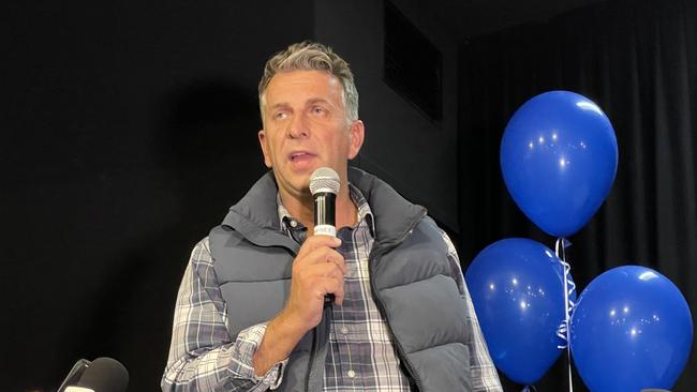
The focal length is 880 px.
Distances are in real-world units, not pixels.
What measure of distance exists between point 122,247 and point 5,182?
381 mm

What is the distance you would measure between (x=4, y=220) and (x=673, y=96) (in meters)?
3.27

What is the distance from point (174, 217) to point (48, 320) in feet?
1.69

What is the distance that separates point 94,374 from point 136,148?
4.59 feet

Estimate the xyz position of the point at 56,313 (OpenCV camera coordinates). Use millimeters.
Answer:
(-711, 286, 2135)

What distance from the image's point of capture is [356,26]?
3604mm

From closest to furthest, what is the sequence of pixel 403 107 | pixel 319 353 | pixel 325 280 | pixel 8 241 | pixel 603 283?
pixel 325 280 < pixel 319 353 < pixel 8 241 < pixel 603 283 < pixel 403 107

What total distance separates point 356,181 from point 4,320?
0.87m

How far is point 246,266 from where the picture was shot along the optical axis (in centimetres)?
170

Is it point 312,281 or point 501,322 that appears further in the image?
point 501,322

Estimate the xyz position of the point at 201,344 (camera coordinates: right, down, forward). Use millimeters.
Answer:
(-277, 279, 1646)

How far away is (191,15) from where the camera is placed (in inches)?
106

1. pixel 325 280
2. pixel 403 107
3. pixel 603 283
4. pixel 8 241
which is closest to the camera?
pixel 325 280

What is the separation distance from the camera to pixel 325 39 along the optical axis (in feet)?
10.5

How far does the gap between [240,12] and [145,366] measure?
1.19 meters

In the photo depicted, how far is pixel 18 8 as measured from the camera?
7.15 ft

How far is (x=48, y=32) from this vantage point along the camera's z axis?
224 centimetres

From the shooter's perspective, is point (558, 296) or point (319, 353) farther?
point (558, 296)

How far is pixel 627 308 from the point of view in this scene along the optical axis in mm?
2701

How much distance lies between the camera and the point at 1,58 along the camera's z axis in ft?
6.93

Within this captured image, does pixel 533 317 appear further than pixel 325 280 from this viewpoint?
Yes

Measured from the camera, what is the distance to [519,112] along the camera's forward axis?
10.3ft

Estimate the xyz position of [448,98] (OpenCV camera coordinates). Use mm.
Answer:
(560, -548, 4895)
